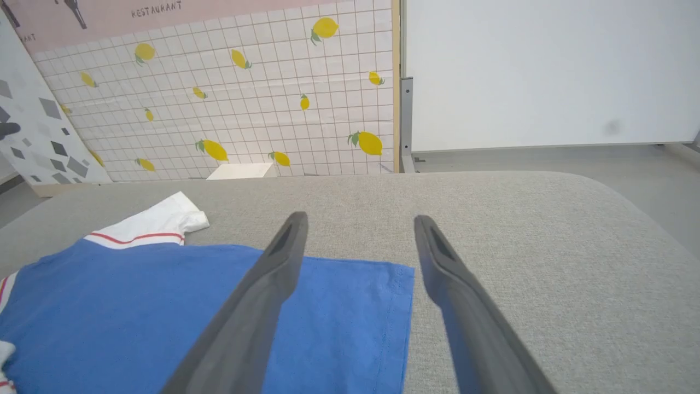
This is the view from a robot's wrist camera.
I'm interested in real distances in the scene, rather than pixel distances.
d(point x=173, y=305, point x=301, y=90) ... 63.9 cm
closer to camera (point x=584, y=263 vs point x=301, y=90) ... Point x=584, y=263
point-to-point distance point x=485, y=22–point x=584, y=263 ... 75.9 cm
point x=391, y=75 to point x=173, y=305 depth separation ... 44.7 cm
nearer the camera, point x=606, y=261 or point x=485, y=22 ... Point x=606, y=261
